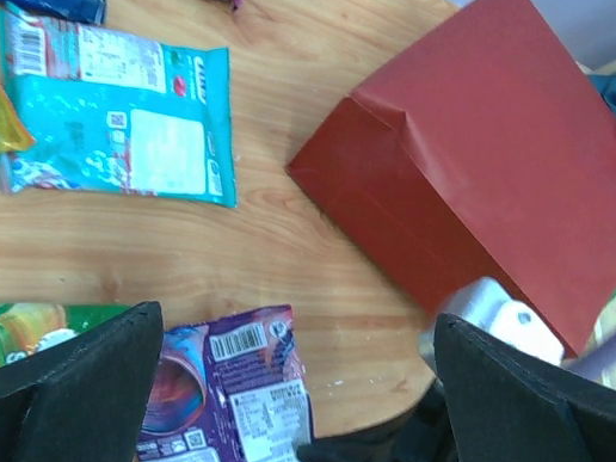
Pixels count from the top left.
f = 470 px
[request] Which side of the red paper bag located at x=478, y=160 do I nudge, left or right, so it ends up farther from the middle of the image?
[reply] left
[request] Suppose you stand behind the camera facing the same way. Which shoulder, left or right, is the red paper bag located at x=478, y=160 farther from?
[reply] left
